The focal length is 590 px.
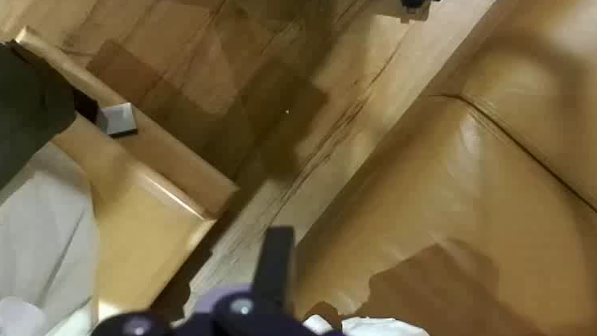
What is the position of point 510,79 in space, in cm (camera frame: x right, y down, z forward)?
(31.5, -13.2, 86.0)

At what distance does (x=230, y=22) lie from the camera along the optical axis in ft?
4.26

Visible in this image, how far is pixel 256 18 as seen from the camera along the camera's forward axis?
129.6 cm

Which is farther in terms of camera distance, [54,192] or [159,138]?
[159,138]

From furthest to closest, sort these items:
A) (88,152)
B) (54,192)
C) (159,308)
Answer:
(159,308)
(88,152)
(54,192)

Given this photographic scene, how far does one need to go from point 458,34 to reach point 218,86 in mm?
538

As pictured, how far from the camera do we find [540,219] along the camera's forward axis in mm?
863

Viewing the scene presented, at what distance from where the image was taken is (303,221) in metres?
1.35

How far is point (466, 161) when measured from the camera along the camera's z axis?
0.86m

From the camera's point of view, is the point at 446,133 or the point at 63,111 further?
the point at 446,133

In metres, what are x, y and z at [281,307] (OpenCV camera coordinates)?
(-0.003, 0.029, 0.121)

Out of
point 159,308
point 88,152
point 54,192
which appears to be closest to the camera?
point 54,192

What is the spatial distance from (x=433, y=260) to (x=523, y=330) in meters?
0.18

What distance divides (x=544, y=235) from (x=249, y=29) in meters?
0.76

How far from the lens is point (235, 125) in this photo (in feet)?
4.34

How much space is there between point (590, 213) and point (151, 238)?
2.190ft

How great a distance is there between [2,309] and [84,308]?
296 mm

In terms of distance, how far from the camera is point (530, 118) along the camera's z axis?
86.0 cm

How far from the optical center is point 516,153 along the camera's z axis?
864mm

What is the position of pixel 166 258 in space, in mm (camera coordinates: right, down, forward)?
(-192, 134, 885)

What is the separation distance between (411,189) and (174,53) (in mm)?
670

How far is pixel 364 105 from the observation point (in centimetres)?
131.2

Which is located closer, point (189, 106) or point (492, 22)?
point (492, 22)
